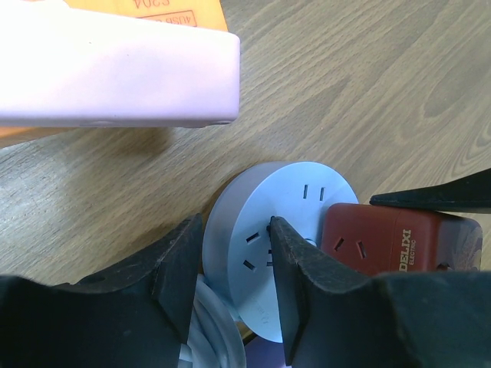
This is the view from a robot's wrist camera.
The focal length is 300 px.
(1) Measuring in pixels up from the bottom edge of the photo, is the round white socket hub at a greater height than the pale pink power strip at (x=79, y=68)?
Solution: no
(2) Would you need to subtract from the pale pink power strip's x-coordinate to reach the centre's x?
Solution: no
(3) Which way should I slide the crop box to centre the pale pink power strip, right or left?
Solution: left
(4) If the screen darkens row by row starting at the top, which of the pale pink power strip or the round white socket hub goes dark first?
Solution: the pale pink power strip
(5) To stretch a string straight from the camera to one object, which needs the longer string, the pale pink power strip or the round white socket hub?
Solution: the round white socket hub
(6) Moving straight from the camera at a steady speed, which of the round white socket hub or the pale pink power strip would be reached later?
Solution: the round white socket hub
